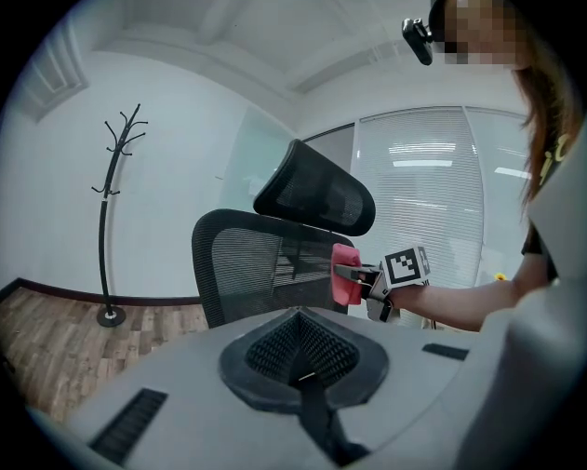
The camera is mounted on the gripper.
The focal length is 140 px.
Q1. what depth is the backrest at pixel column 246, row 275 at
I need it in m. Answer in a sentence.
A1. The camera is separated from the backrest at pixel column 246, row 275 by 0.297 m.

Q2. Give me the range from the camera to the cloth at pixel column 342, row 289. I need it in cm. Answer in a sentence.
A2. From where the picture was taken, the cloth at pixel column 342, row 289 is about 31.3 cm away.

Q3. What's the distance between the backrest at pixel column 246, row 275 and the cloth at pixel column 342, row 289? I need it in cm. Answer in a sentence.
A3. The distance from the backrest at pixel column 246, row 275 to the cloth at pixel column 342, row 289 is 22.6 cm.

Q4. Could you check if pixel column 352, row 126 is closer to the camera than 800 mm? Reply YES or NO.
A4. NO.

